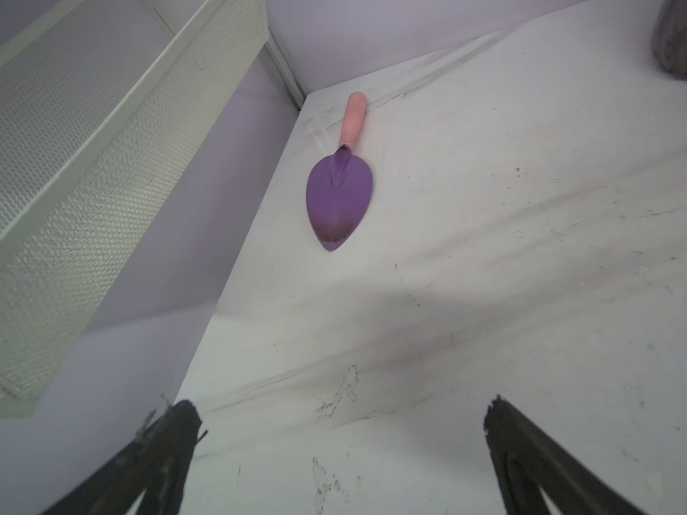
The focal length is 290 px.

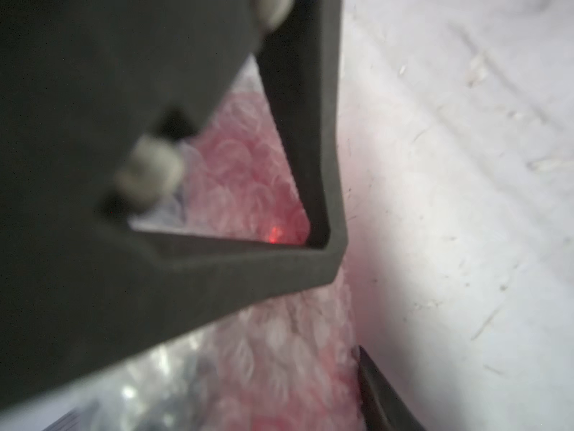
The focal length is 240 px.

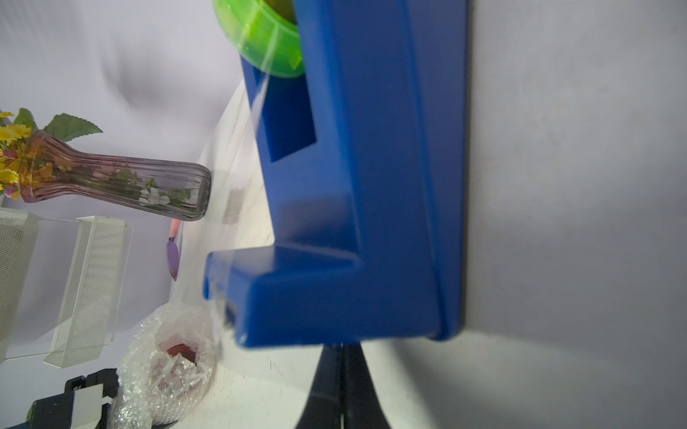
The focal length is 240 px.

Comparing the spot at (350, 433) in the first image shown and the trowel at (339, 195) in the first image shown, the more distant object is the trowel at (339, 195) in the first image shown.
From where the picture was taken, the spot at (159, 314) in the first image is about 303 mm away.
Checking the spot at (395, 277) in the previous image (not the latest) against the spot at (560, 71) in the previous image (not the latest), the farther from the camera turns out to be the spot at (395, 277) in the previous image (not the latest).
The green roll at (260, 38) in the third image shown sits 70 mm from the camera.
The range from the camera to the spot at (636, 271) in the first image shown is 174 mm.
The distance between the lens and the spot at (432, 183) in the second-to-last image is 77 mm.
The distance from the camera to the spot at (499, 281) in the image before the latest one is 71 mm.
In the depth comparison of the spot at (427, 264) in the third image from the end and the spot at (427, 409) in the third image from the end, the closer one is the spot at (427, 409) in the third image from the end.
